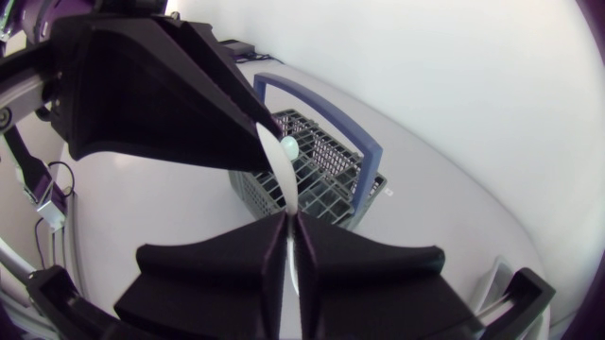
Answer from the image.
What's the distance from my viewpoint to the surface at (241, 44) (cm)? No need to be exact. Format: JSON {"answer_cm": 96}
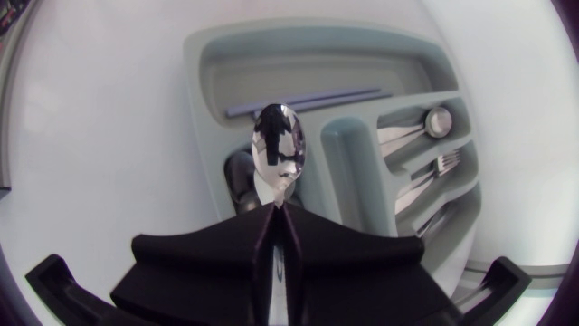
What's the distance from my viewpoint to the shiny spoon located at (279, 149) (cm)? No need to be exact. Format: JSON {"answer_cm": 9}
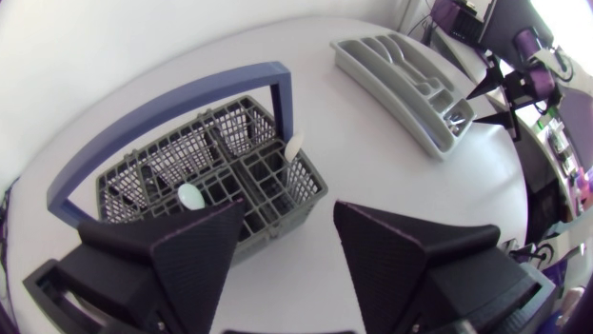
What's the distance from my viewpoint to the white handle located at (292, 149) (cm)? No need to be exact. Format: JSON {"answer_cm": 19}
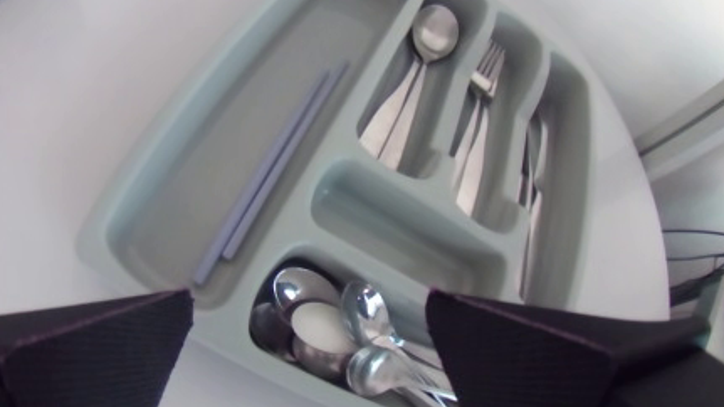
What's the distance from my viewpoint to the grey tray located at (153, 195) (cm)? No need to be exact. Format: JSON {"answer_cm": 19}
